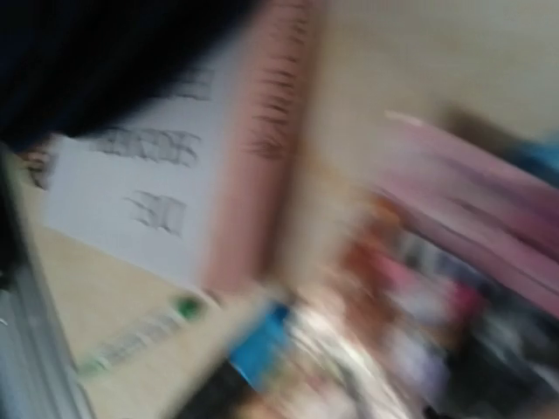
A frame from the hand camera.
| larger camera distance the surface at <520, 32> or the surface at <366, 38> | the surface at <366, 38> |
| foreground pick, the surface at <310, 100> vs the surface at <500, 88> | the surface at <500, 88> |
| closer: the surface at <323, 243> or the surface at <528, 285> | the surface at <528, 285> |
| camera depth of the surface at <224, 48> | 21.0 cm |
